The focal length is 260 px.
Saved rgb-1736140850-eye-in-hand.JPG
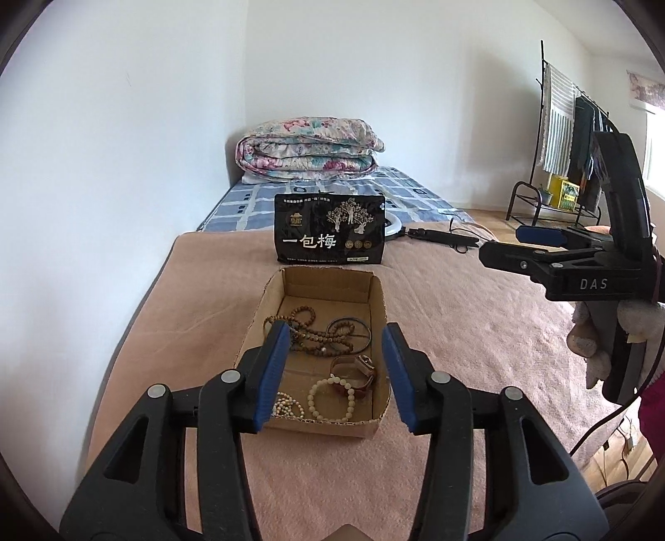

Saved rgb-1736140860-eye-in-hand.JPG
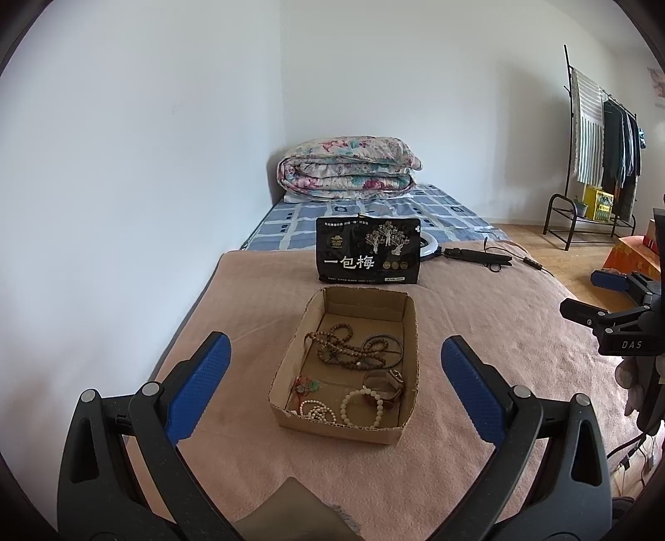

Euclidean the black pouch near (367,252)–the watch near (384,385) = 30.6 cm.
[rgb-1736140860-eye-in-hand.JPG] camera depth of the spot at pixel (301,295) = 55.5 cm.
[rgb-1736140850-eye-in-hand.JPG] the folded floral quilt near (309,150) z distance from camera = 116.8 cm.
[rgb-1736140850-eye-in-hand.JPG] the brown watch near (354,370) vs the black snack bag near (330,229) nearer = The brown watch.
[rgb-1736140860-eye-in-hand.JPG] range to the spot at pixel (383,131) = 156.2 cm.
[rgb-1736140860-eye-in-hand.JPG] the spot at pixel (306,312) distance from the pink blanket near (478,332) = 31.9 cm.
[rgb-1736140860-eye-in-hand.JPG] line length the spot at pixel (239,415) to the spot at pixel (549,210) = 236.8 cm.
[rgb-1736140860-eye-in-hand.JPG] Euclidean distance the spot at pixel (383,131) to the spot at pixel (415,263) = 135.4 cm.
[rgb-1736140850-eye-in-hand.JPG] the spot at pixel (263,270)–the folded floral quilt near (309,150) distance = 85.5 cm.
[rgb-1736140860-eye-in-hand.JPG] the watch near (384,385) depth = 33.9 cm.
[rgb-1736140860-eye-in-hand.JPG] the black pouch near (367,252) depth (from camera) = 57.0 cm.
